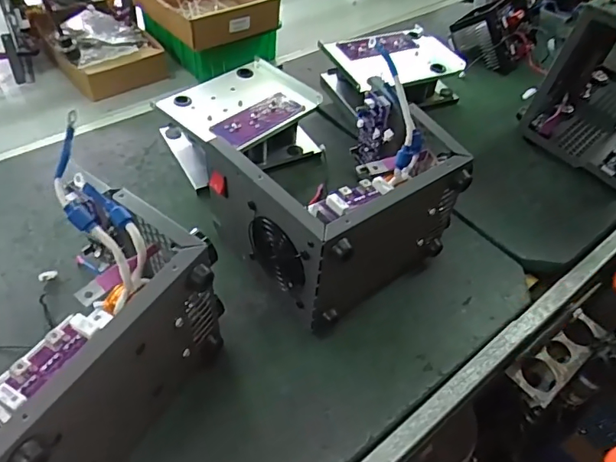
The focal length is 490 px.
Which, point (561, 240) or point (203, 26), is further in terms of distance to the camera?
point (203, 26)

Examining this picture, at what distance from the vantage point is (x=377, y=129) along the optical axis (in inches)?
24.38

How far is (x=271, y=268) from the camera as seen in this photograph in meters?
0.523

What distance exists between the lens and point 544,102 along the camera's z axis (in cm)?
73.1

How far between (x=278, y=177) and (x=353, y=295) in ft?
0.812

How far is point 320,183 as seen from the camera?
0.694 meters

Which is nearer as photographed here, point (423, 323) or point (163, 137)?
point (423, 323)

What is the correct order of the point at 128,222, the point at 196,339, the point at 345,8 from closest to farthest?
the point at 128,222, the point at 196,339, the point at 345,8

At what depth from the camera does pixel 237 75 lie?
75.4cm

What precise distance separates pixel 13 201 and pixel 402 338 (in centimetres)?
51.2

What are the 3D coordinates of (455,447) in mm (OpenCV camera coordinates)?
(300, 440, 1002)

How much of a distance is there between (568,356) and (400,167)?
1.015ft

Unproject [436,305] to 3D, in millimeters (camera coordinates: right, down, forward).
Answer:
(151, 88, 579)

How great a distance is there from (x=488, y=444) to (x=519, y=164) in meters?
0.713

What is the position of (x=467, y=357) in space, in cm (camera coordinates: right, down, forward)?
(17.0, 13.4, 52.3)

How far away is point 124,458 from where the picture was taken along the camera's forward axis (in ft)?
1.363

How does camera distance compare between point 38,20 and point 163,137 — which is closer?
point 163,137

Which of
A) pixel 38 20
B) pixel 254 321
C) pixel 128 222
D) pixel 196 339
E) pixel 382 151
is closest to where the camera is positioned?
pixel 128 222

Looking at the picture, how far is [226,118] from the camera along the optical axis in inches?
26.51

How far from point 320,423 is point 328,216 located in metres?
0.198

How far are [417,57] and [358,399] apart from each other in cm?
57.5

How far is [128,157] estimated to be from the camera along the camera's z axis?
699 mm

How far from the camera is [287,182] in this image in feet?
2.300
